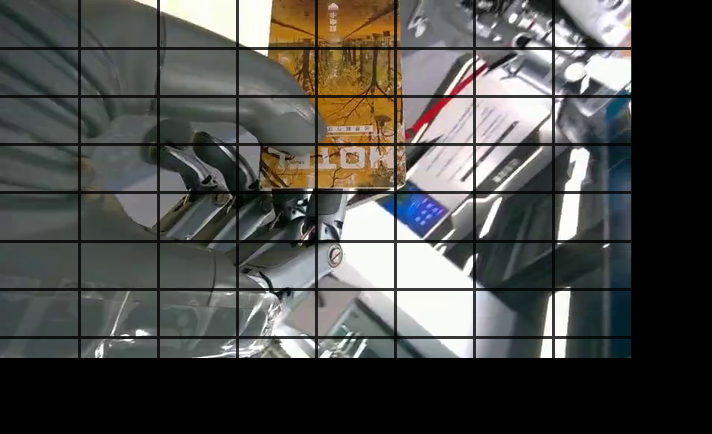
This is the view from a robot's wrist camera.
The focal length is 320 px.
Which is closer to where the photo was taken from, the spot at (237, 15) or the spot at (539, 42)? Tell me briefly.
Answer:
Going with the spot at (237, 15).
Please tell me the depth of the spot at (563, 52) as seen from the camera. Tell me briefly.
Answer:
About 166 centimetres.
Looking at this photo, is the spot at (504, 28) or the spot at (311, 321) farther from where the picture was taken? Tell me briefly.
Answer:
Farther: the spot at (504, 28)
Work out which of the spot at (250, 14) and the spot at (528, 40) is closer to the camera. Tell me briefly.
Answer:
Looks like the spot at (250, 14).
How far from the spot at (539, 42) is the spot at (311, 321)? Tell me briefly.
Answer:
Around 184 centimetres.
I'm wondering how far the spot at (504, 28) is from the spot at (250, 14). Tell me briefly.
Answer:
Estimated: 185 centimetres.
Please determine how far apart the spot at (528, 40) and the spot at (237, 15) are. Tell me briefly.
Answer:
Approximately 187 centimetres.
